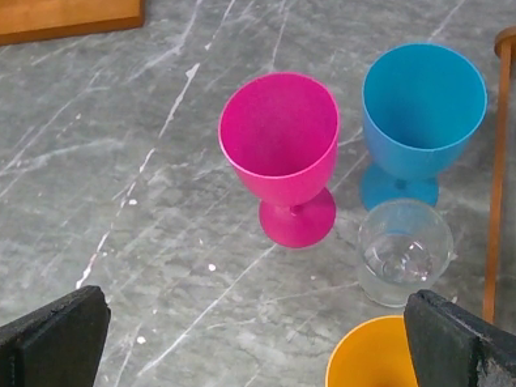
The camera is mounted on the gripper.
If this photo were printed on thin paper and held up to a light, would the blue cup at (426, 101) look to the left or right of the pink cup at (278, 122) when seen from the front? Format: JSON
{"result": "right"}

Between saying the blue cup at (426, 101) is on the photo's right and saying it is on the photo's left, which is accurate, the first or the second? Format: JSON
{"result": "the first"}

